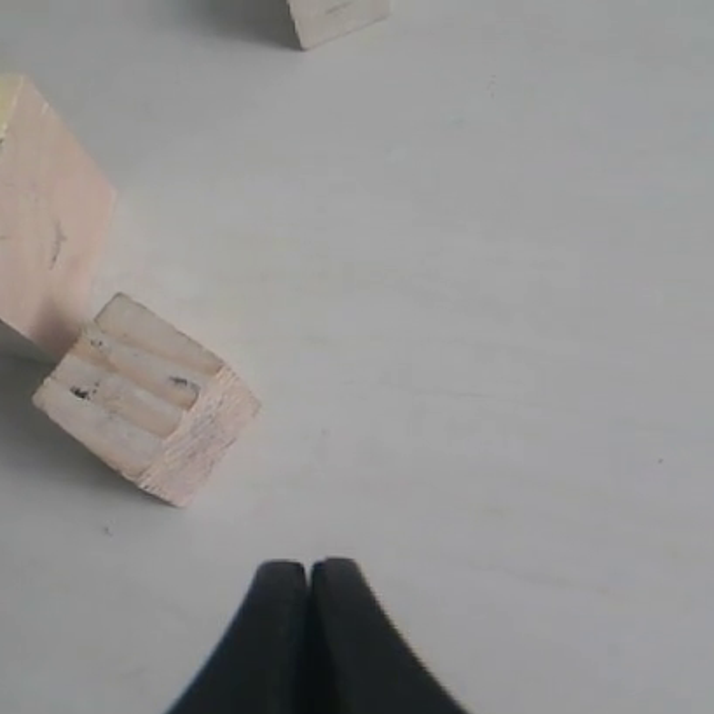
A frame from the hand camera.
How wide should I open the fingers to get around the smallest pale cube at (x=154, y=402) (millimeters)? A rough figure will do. 66 mm.
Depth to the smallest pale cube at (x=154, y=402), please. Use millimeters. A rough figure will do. 284 mm.
